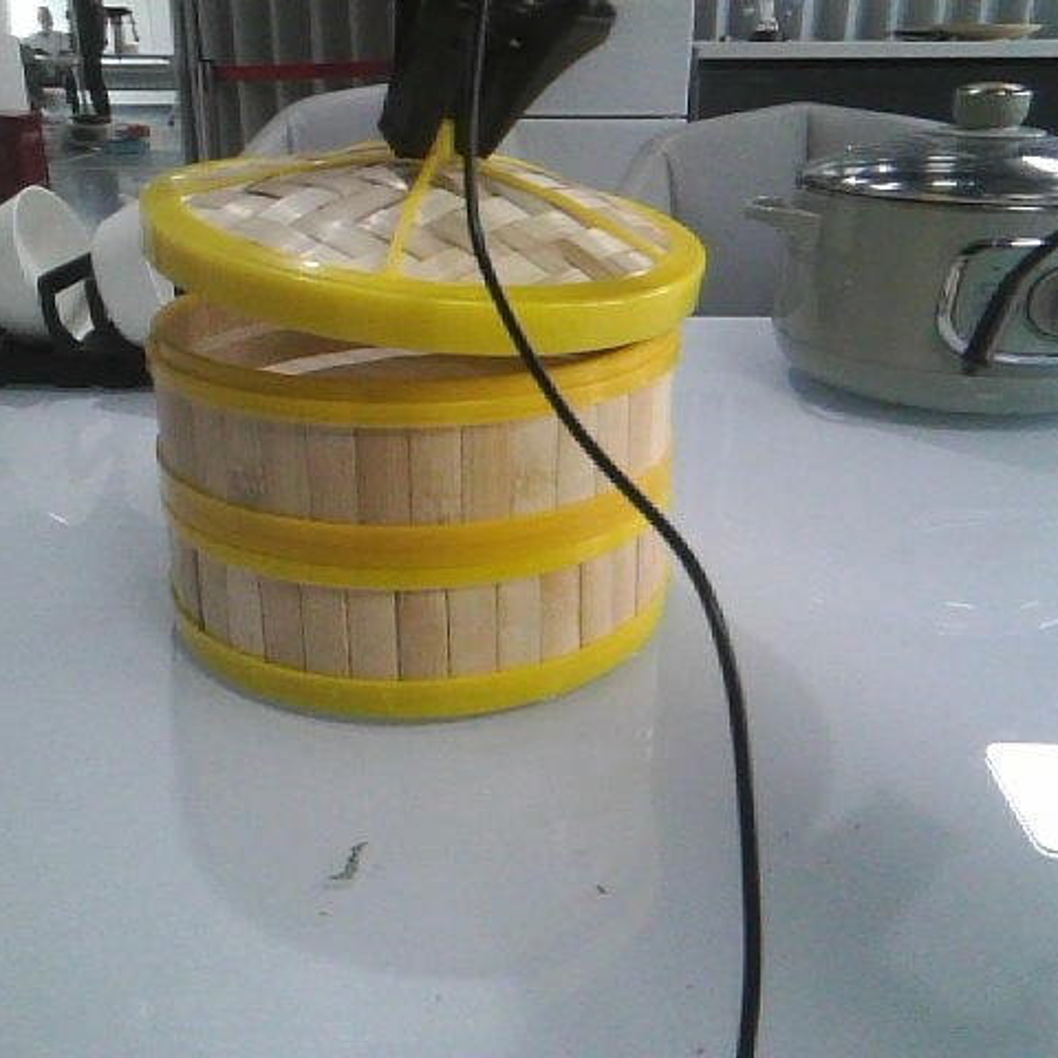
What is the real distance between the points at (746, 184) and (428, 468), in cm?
84.4
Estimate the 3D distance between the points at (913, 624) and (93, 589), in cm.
37.1
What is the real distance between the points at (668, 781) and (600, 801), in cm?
2.6
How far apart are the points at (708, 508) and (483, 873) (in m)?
0.300
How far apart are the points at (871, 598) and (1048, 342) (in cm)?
25.0
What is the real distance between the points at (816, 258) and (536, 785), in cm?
46.5
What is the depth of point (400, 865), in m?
0.338
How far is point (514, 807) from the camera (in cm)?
36.2
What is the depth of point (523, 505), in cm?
38.0
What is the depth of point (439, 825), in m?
0.354
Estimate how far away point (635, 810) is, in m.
0.360
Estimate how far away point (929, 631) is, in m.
0.465
